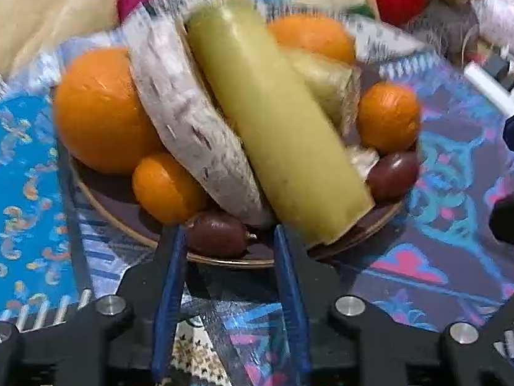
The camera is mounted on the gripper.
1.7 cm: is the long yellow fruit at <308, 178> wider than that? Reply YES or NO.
YES.
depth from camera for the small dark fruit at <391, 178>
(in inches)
6.2 in.
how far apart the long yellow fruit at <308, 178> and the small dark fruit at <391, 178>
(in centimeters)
5.2 cm.
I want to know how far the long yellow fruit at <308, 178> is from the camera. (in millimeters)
131 mm.
